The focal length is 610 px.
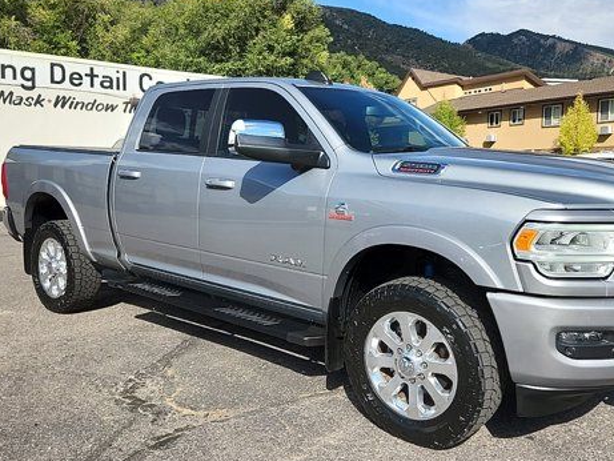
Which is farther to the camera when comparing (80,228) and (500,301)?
(80,228)

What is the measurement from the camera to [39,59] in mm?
17164

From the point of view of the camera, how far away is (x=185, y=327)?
518 cm

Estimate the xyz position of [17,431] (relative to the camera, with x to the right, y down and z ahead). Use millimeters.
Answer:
(-1490, 1036, 3316)

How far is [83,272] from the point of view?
5293 millimetres

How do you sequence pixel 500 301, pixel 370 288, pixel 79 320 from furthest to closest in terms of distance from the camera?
pixel 79 320 → pixel 370 288 → pixel 500 301

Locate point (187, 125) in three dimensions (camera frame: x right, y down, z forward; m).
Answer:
(-0.86, -0.76, 4.51)

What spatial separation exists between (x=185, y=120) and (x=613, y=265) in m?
3.09

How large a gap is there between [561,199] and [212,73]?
2720 cm

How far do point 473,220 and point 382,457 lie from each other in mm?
1232

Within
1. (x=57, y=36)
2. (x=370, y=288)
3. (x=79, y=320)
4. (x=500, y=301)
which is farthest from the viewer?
(x=57, y=36)

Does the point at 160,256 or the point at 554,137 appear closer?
the point at 160,256

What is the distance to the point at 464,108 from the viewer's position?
131 feet

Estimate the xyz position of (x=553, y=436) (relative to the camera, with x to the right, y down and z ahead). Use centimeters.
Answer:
(131, 109, 320)

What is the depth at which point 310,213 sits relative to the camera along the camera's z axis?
11.4ft

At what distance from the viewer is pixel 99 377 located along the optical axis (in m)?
4.06

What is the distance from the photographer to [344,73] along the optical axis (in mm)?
51681

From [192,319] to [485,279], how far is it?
3.25 metres

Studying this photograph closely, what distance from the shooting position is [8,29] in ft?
99.5

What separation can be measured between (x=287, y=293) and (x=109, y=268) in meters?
2.14

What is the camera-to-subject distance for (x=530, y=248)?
8.65 feet

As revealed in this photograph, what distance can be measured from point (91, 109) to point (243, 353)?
1530cm

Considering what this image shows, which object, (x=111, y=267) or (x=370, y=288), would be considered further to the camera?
(x=111, y=267)
